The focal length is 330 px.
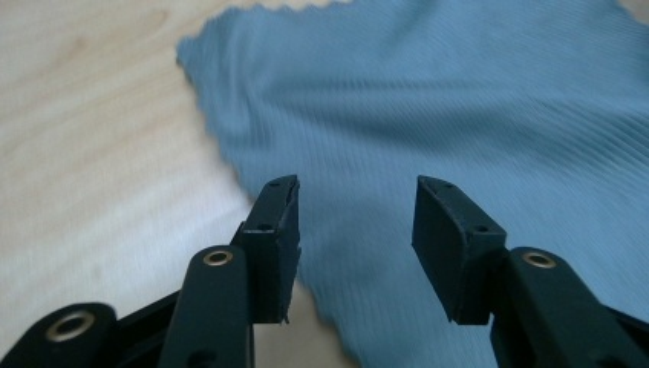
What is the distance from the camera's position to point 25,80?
0.502 feet

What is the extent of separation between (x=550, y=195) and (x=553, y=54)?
0.271 feet

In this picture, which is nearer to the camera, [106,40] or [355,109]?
[355,109]

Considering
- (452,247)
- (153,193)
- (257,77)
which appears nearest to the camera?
(452,247)

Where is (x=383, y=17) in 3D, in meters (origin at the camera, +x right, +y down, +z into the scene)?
(0.032, -0.090, 0.178)

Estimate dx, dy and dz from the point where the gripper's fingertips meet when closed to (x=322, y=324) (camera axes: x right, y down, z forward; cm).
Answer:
(-1.0, 4.1, 0.2)

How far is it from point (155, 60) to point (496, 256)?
0.550 feet

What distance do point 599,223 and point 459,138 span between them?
6.5cm

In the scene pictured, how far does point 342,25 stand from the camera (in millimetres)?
174

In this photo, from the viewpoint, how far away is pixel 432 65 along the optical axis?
16.4 centimetres

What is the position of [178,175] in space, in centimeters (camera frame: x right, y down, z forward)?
(-6.0, -0.4, 13.7)

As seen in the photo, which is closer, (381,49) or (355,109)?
(355,109)

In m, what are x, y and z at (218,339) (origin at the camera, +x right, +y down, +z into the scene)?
(-0.016, 0.023, 0.049)

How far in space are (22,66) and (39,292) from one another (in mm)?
110

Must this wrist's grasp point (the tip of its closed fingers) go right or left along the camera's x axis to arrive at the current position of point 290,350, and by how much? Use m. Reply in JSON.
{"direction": "left", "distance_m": 0.021}

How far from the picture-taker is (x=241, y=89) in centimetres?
15.6

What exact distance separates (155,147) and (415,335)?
0.411ft

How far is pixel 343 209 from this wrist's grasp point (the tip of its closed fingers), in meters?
0.006

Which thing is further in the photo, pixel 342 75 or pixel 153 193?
pixel 342 75

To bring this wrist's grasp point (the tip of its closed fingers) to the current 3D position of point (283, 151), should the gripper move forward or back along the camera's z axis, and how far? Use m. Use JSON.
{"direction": "forward", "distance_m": 0.020}

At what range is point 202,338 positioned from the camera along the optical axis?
4.9cm

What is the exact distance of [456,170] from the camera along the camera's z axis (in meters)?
0.134

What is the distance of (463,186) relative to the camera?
129 mm

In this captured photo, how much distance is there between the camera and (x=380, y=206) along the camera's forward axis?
120 mm

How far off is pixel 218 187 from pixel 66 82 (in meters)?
0.093

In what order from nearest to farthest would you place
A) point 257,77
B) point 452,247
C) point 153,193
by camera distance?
point 452,247 → point 153,193 → point 257,77

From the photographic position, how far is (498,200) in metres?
0.127
